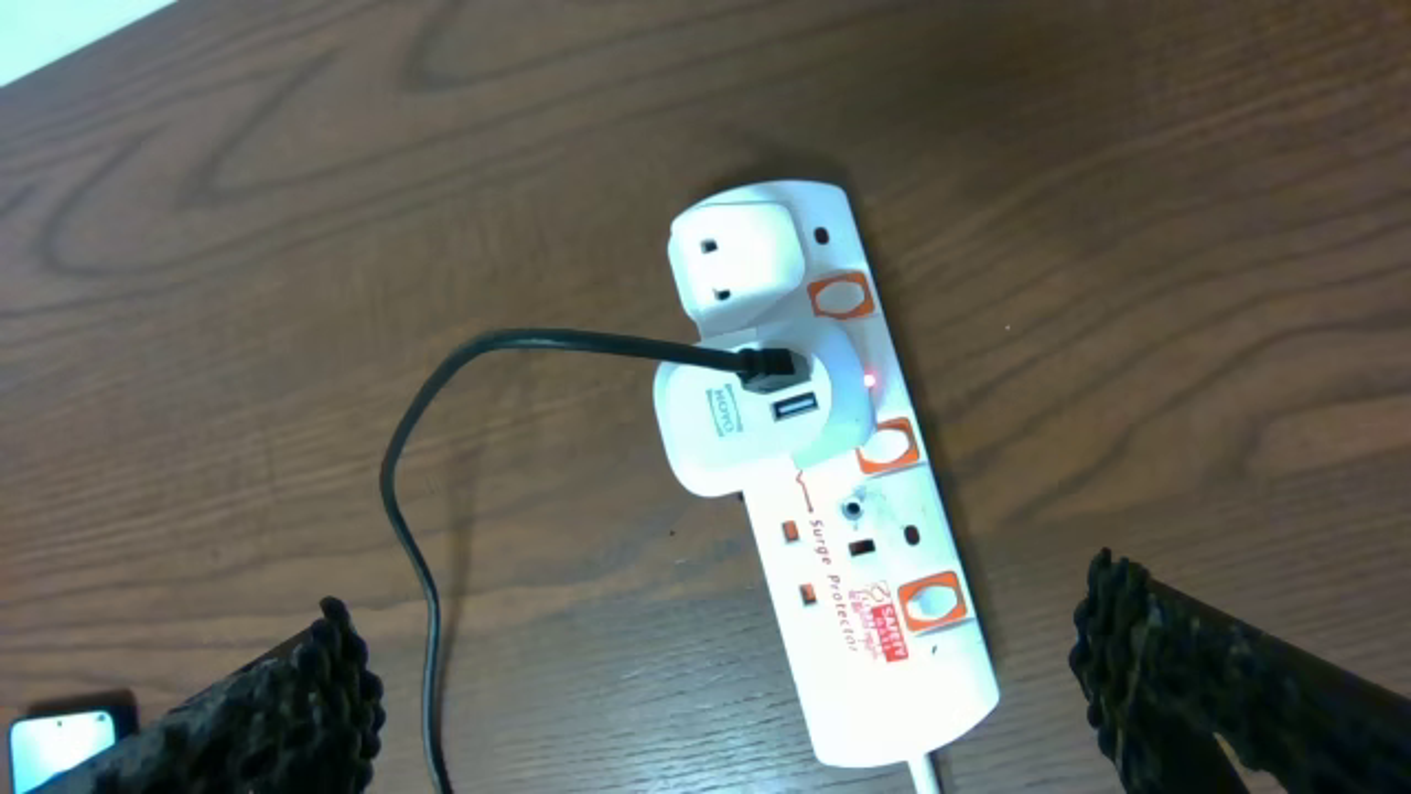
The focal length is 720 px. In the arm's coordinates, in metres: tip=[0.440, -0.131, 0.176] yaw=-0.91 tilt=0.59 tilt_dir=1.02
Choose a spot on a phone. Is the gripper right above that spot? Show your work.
Phone: at (56, 739)
Spot straight below the gripper: (809, 548)
Offset right in the picture ≈ -0.376 m
Offset up in the picture ≈ -0.106 m
Picture right, in the arm's axes = (cos(yaw), sin(yaw)) = (cos(-0.91), sin(-0.91)) = (0.614, -0.790)
Picture up, in the arm's axes = (-sin(yaw), cos(yaw)) = (0.790, 0.614)
Move = offset right × picture right + offset up × picture up = -0.376 × (0.614, -0.790) + (-0.106) × (0.790, 0.614) = (-0.315, 0.232) m
Goal = tip + move = (0.440, -0.131) + (-0.315, 0.232) = (0.125, 0.101) m
Length of the move = √((-0.315)² + 0.232²) = 0.391 m
Lined up (within 0.02 m)? 0.391 ≥ 0.02, so no
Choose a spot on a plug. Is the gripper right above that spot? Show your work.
Plug: at (741, 431)
Spot straight below the gripper: (809, 548)
Offset right in the picture ≈ -0.018 m
Offset up in the picture ≈ 0.041 m
Picture right, in the arm's axes = (cos(yaw), sin(yaw)) = (cos(-0.91), sin(-0.91)) = (0.614, -0.790)
Picture up, in the arm's axes = (-sin(yaw), cos(yaw)) = (0.790, 0.614)
Move = offset right × picture right + offset up × picture up = -0.018 × (0.614, -0.790) + 0.041 × (0.790, 0.614) = (0.021, 0.039) m
Goal = tip + move = (0.440, -0.131) + (0.021, 0.039) = (0.461, -0.092) m
Length of the move = √(0.021² + 0.039²) = 0.044 m
Lined up (within 0.02 m)? 0.044 ≥ 0.02, so no
